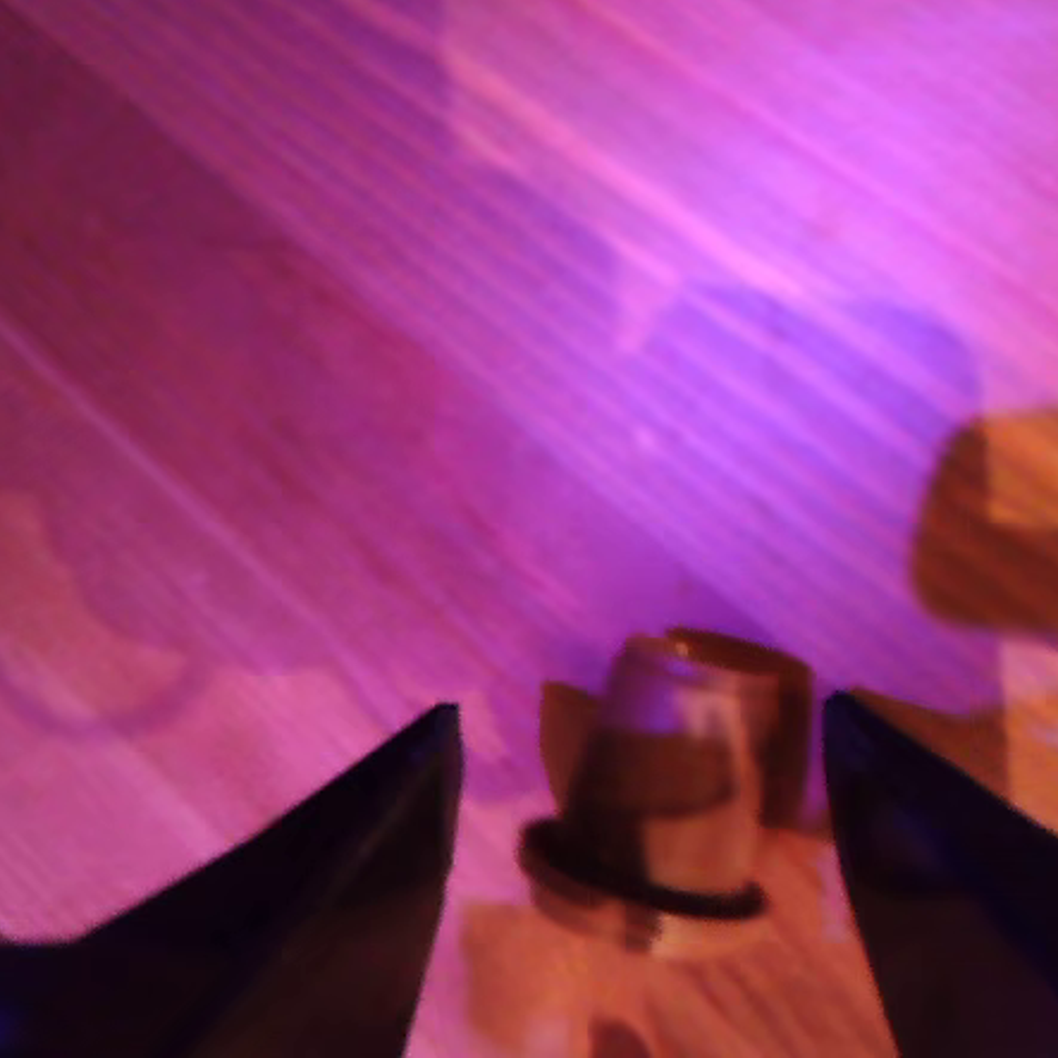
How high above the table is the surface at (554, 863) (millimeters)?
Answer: 18mm.
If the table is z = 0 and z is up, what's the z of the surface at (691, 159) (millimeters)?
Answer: 0mm.
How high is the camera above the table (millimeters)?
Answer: 135mm.
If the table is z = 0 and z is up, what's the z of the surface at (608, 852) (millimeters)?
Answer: 17mm.
